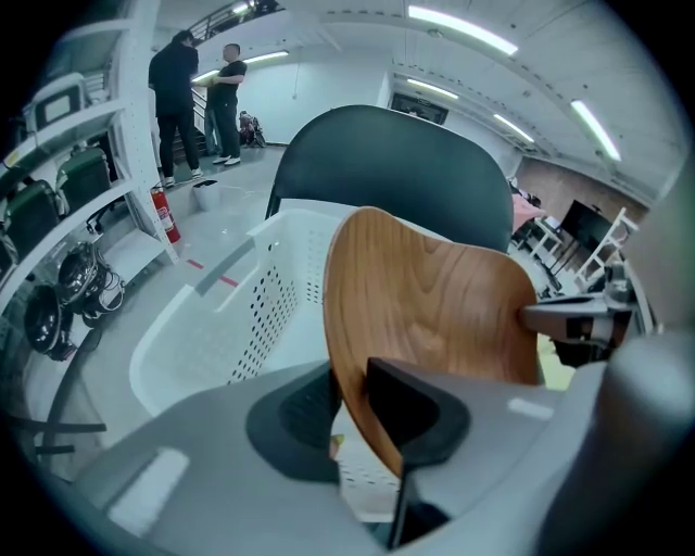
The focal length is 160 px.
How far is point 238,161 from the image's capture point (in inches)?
63.52

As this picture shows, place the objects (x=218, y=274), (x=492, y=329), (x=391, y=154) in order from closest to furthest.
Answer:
1. (x=218, y=274)
2. (x=492, y=329)
3. (x=391, y=154)

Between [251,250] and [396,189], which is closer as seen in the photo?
[251,250]

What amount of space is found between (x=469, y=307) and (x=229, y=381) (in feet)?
0.980

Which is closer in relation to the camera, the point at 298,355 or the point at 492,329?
the point at 492,329

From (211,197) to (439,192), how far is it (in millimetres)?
1883

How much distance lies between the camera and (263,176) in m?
2.035

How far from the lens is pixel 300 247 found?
24.9 cm

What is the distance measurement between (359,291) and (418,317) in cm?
7.4

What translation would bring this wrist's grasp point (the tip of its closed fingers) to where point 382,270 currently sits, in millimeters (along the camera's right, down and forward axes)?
(18, -59, 30)

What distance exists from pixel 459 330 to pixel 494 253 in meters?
0.095

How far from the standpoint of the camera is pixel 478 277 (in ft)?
0.505

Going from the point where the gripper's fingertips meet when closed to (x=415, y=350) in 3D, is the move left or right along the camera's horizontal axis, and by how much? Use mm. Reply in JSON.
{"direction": "right", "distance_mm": 53}

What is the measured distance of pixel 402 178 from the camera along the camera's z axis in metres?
0.238

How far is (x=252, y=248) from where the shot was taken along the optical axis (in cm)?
16.1

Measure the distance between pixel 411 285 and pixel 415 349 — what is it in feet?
0.209

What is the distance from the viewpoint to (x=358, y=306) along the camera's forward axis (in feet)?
0.404

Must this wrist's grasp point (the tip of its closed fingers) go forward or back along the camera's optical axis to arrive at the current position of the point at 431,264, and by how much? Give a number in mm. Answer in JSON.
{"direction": "forward", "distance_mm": 48}

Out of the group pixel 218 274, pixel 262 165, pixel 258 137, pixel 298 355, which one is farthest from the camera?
pixel 258 137

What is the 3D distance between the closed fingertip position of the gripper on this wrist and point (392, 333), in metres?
0.042

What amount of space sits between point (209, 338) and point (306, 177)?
26.5cm

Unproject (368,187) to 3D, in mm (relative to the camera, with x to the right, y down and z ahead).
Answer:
(25, -149, 249)

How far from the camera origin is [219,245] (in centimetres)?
97.2

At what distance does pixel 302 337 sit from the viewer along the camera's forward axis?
0.300 metres

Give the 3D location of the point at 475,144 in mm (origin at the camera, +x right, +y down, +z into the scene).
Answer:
(214, -234, 199)

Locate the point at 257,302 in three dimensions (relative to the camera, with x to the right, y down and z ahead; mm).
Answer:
(-123, 32, 192)

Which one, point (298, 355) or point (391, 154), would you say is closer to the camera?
point (391, 154)
